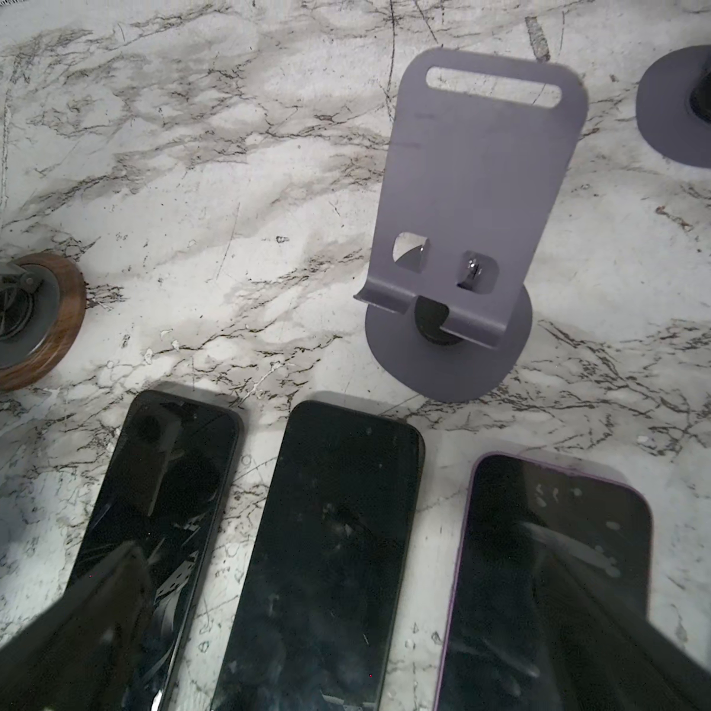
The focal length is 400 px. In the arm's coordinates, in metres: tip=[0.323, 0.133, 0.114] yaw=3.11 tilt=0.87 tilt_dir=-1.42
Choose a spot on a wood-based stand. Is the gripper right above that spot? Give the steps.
Wood-based stand: at (23, 320)
Going straight down, the gripper lands at: (389, 548)
Gap right in the image ≈ -0.239 m
Gap up in the image ≈ 0.123 m
Image right, in the arm's axes = (cos(yaw), sin(yaw)) = (cos(3.11), sin(3.11)) = (-1.000, 0.032)
Image up, in the arm's axes = (-sin(yaw), cos(yaw)) = (-0.032, -1.000)
Move = gap right × image right + gap up × image up = -0.239 × (-1.000, 0.032) + 0.123 × (-0.032, -1.000) = (0.235, -0.131) m
New position = tip + move = (0.323, 0.133) + (0.235, -0.131) = (0.558, 0.002) m
Distance to move = √(0.235² + (-0.131)²) = 0.269 m
Lined up (within 0.02 m)? 0.269 ≥ 0.02, so no
